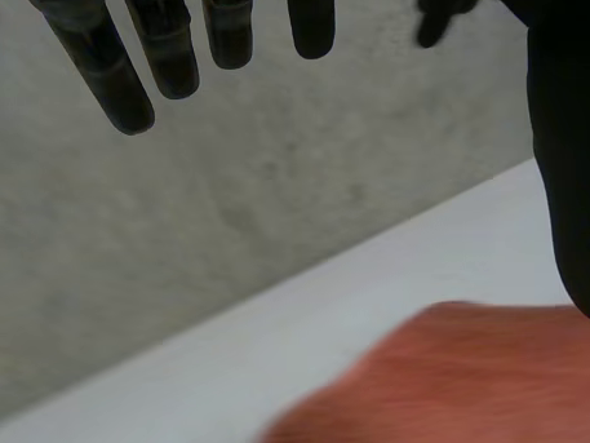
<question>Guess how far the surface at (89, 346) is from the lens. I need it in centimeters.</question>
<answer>60.4 centimeters, roughly.</answer>
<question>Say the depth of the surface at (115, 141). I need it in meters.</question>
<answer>Roughly 0.614 meters.</answer>
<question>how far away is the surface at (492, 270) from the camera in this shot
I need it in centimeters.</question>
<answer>Close to 48.5 centimeters.</answer>
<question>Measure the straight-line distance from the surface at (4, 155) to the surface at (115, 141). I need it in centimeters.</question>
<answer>Somewhere around 11.4 centimeters.</answer>
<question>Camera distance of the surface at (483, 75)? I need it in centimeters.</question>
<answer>Roughly 85.2 centimeters from the viewpoint.</answer>
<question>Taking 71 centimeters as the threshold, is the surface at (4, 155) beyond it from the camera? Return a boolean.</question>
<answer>False</answer>
